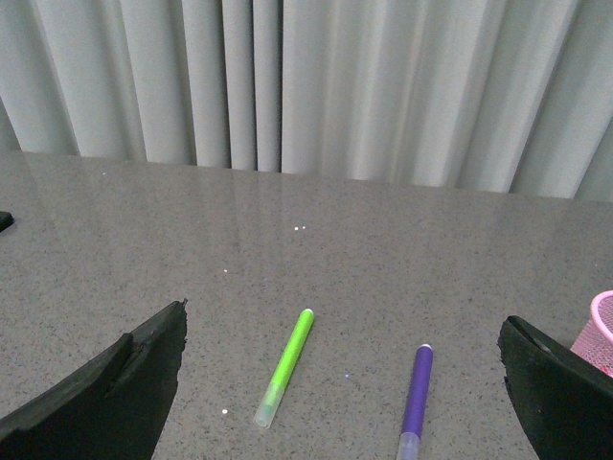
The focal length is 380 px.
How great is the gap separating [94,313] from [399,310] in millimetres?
337

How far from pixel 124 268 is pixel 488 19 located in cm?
62.2

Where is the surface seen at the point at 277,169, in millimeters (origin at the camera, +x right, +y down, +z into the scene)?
(-55, -127, 735)

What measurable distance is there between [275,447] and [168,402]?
9.56 inches

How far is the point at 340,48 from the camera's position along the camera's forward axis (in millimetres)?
613

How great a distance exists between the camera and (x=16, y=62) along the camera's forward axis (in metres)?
0.689

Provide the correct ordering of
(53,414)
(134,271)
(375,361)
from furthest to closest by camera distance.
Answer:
1. (134,271)
2. (375,361)
3. (53,414)

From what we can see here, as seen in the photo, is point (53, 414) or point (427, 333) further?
point (427, 333)

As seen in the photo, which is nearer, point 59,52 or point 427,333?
point 427,333

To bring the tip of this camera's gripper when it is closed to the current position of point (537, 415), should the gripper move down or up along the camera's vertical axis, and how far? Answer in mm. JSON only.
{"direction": "down", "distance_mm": 19}

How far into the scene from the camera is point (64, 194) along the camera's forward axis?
64.5cm

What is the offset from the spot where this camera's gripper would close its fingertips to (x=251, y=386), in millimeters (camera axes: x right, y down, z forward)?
(-58, 115, 243)

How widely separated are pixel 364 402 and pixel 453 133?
488 mm

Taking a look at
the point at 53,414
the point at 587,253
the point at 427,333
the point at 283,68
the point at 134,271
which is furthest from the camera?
the point at 283,68

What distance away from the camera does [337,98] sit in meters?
0.660

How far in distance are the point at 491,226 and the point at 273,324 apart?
385 millimetres

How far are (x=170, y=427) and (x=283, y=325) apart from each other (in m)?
0.144

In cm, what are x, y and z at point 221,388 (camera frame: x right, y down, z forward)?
(-7.6, 13.8, 34.3)

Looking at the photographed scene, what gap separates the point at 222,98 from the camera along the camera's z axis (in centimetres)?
68.5

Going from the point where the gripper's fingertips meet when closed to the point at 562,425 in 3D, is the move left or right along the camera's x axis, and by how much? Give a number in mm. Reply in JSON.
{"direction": "right", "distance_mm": 43}

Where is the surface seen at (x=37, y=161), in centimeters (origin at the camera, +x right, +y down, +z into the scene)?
(-54.0, -14.9, 76.2)

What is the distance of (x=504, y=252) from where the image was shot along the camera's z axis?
530mm

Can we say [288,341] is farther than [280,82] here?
No

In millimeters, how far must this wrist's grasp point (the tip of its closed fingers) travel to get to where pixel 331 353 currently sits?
294

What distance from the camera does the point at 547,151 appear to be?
2.193ft

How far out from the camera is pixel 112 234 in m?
0.548

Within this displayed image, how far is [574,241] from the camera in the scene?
1.827 feet
